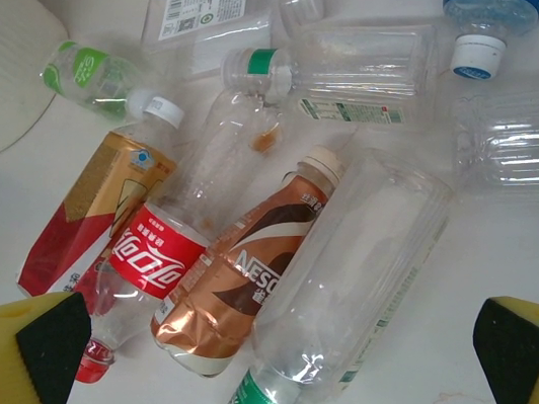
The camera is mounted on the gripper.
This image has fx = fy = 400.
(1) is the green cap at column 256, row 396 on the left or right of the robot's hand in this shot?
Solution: Left.
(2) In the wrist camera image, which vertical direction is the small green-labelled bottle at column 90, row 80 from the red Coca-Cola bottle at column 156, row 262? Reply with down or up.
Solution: Up.
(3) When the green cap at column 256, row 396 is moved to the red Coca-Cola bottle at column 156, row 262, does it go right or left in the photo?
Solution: Left.
